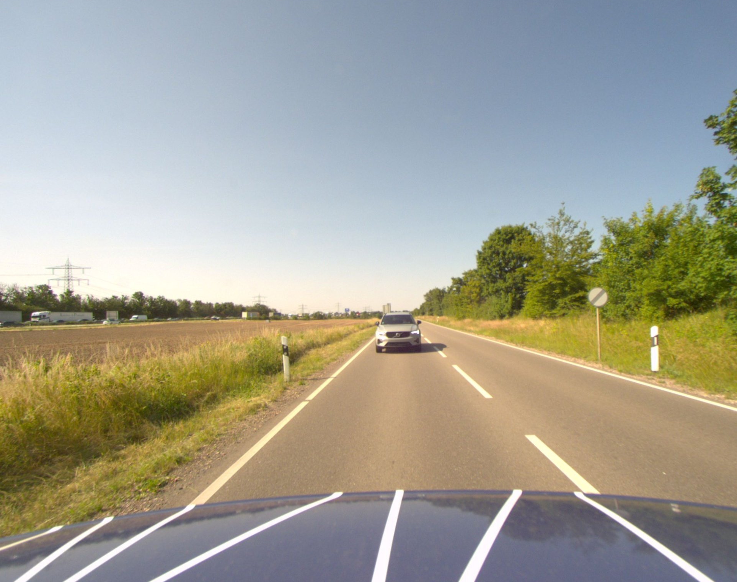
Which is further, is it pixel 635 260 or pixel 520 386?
pixel 635 260

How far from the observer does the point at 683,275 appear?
11.6 metres

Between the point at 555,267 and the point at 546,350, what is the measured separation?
11.3m

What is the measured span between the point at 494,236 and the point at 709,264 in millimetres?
22962

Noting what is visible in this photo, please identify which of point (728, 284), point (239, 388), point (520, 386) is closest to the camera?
point (520, 386)

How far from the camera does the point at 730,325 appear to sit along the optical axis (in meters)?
8.48

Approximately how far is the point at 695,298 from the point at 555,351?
5.01 m

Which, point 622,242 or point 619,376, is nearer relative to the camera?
point 619,376

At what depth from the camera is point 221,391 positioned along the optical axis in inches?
309

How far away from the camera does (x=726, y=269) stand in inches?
331

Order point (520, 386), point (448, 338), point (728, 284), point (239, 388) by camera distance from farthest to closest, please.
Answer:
point (448, 338), point (728, 284), point (239, 388), point (520, 386)

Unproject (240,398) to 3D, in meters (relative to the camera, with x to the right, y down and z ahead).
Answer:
(-2.68, 2.31, 7.55)

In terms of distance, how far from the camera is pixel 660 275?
1182 cm

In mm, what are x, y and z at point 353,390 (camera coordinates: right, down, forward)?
(-288, 2237, 7648)

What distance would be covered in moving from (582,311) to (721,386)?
13035mm

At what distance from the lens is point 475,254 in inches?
1230

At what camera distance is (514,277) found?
92.9ft

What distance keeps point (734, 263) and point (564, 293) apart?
41.6 feet

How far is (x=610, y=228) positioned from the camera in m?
15.1

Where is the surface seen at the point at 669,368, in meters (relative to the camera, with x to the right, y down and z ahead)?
(7.12, 1.83, 7.45)

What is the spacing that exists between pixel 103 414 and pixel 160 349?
17.8 metres

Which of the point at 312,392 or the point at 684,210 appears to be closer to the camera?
the point at 312,392

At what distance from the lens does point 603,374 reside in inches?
325
